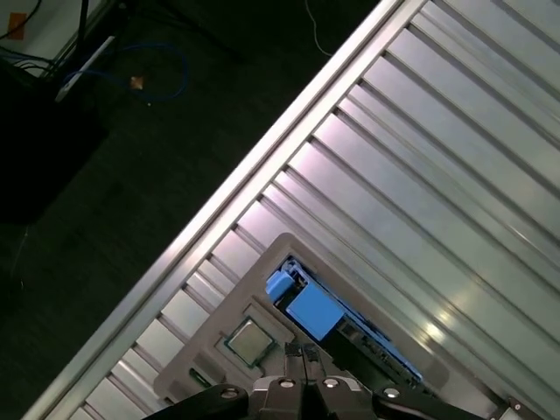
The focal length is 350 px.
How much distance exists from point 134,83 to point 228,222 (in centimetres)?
107.0

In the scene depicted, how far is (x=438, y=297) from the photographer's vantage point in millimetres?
346

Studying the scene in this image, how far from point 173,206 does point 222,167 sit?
0.21 m

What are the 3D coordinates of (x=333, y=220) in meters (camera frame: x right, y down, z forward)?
(0.054, 0.007, 0.352)

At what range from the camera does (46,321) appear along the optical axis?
1.17m

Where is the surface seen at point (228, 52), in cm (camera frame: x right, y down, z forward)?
(-17.8, -56.1, 119.3)

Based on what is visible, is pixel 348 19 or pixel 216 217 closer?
pixel 216 217

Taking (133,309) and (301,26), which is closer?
(133,309)

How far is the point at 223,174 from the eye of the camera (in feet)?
3.84

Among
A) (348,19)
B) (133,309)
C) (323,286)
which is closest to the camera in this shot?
(323,286)

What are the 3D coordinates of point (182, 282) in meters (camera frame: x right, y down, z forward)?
(-0.100, 0.070, 0.352)

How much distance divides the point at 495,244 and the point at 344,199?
159 millimetres

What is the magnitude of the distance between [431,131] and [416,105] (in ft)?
0.10

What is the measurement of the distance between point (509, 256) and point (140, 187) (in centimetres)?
110.2

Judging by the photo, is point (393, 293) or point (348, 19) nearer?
point (393, 293)

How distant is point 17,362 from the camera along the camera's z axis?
3.832 feet

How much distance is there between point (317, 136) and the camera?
0.36 meters

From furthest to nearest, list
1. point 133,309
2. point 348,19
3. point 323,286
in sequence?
point 348,19, point 133,309, point 323,286

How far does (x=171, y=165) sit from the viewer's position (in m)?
1.18

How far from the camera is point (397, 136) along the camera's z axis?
35.5cm

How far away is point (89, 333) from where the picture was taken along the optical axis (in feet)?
3.81

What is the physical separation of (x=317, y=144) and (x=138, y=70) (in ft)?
3.57

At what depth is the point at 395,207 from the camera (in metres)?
0.35
